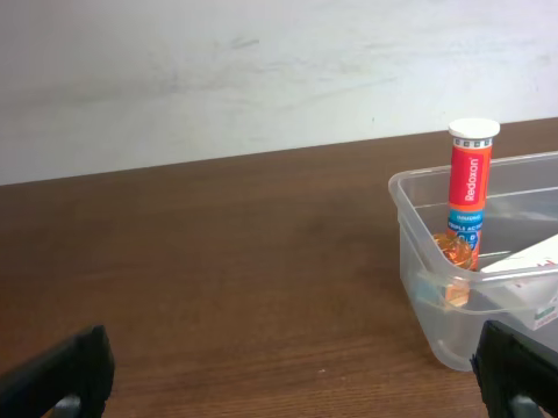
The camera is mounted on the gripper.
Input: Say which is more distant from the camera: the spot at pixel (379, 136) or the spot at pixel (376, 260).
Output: spot at pixel (379, 136)
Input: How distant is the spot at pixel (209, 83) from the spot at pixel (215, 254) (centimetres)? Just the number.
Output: 29.4
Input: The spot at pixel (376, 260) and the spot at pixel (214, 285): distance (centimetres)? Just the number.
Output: 15.6
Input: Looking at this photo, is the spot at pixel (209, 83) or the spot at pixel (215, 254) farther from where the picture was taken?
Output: spot at pixel (209, 83)
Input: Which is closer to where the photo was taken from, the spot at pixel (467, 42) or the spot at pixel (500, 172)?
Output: spot at pixel (500, 172)
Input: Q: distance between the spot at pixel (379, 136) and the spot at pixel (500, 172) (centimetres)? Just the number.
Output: 32.6
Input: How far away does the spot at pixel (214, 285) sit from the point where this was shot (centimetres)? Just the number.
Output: 36.2
